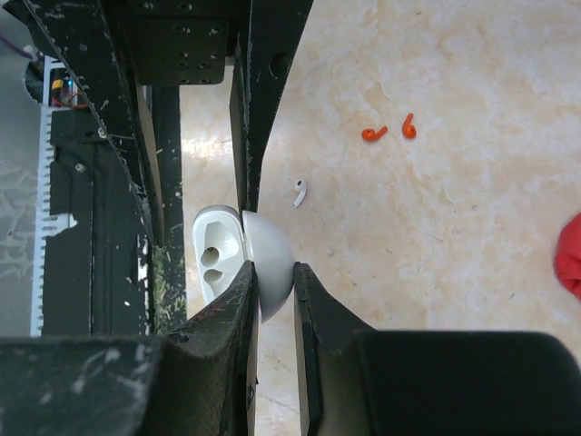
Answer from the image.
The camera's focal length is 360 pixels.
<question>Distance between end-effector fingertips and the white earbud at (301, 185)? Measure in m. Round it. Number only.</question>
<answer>0.27</answer>
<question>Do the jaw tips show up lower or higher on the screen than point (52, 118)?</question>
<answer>lower</answer>
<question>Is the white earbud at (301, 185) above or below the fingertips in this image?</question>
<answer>above</answer>
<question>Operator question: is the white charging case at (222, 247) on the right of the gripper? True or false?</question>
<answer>false</answer>
